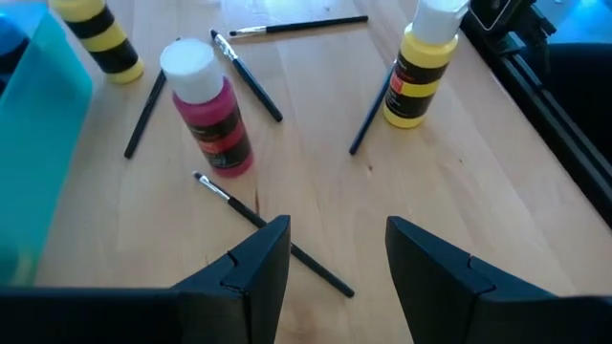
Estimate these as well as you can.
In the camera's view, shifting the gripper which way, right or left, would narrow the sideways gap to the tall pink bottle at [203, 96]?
Left.
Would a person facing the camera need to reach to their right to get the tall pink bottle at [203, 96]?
Yes.
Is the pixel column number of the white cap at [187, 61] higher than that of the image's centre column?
No.
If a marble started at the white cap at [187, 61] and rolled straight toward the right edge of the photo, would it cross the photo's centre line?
Yes.
